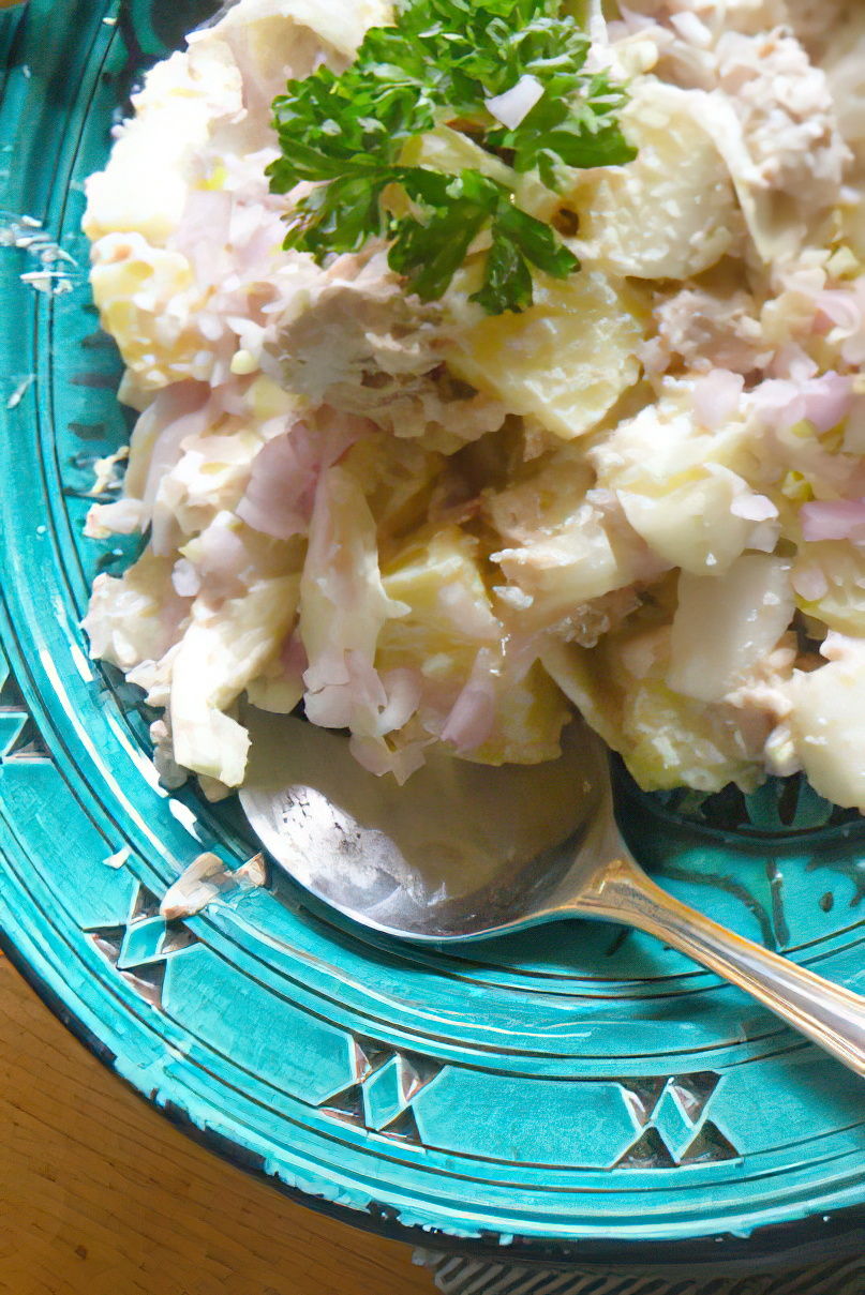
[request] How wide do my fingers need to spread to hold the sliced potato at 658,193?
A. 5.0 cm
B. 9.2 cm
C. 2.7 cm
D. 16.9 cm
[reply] C.
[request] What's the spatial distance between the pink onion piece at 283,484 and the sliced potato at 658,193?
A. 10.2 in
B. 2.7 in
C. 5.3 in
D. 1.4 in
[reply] B.
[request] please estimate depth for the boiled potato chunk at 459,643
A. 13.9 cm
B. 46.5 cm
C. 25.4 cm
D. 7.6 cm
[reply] C.
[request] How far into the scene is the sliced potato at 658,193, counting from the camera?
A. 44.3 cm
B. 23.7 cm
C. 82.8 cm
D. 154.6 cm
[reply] B.
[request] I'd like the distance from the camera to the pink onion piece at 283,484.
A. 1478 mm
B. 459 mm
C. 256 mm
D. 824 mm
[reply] C.
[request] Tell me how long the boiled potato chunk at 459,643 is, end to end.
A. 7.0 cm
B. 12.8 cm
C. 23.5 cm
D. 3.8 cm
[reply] D.
